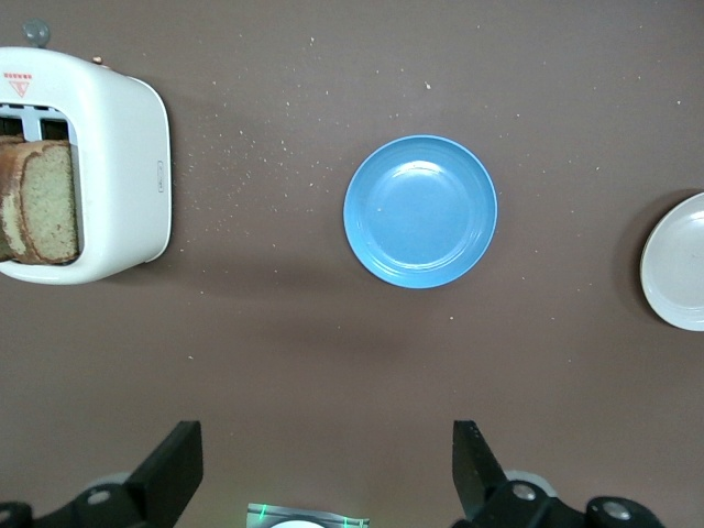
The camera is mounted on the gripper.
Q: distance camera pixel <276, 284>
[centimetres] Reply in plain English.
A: Roughly 59.5 centimeters.
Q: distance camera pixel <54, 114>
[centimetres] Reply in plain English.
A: Roughly 39.2 centimeters.
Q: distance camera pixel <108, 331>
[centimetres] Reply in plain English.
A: Roughly 60.7 centimeters.
